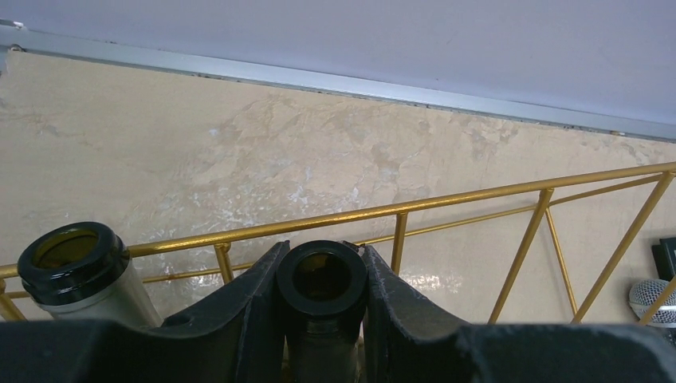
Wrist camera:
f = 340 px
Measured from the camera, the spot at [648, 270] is 42.2 cm away.
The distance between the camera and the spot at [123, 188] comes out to 33.7 cm.
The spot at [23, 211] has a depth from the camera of 31.8 cm.
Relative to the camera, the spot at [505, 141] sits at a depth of 42.6 cm.
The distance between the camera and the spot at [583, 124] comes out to 46.1 cm.
